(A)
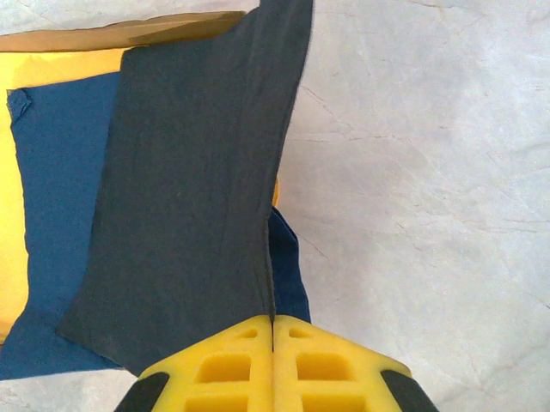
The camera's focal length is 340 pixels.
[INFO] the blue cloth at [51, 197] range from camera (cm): 23.4
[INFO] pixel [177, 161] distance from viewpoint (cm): 22.1
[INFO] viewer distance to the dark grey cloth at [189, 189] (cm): 21.7
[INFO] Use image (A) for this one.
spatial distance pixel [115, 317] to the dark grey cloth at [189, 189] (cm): 9.4
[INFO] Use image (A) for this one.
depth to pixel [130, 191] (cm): 22.4
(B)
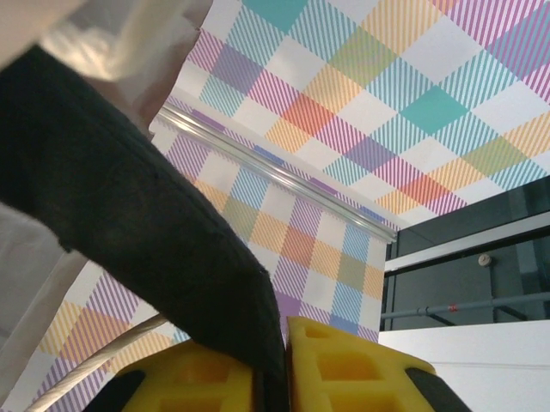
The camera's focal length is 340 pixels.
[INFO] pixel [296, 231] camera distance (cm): 89.8
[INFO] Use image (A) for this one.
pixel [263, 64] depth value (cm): 20.4
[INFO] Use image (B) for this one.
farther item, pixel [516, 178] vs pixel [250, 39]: pixel [516, 178]
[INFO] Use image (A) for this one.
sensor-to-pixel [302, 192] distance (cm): 24.5
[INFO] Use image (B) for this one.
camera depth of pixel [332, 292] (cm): 87.8
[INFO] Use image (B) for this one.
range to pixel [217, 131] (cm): 84.9
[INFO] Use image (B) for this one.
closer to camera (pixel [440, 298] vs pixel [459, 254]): pixel [459, 254]
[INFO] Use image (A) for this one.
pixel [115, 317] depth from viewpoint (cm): 21.2
